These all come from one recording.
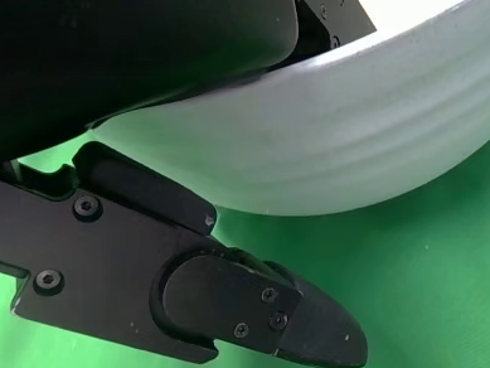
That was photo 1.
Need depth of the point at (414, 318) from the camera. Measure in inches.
6.0

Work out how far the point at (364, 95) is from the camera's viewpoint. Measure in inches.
3.9

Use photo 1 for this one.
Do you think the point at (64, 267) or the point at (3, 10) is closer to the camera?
point at (3, 10)

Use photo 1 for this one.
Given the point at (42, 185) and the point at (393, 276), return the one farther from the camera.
point at (393, 276)

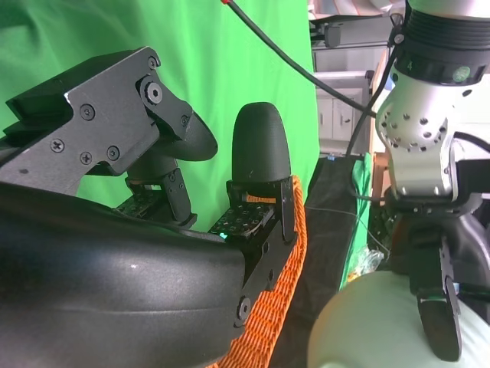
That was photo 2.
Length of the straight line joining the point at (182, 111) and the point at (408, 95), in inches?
8.0

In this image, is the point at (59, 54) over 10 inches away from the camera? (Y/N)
N

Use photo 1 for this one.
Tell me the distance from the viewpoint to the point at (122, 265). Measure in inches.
4.1

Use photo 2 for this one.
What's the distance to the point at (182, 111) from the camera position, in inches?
5.3

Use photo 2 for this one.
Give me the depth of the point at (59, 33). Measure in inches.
7.8

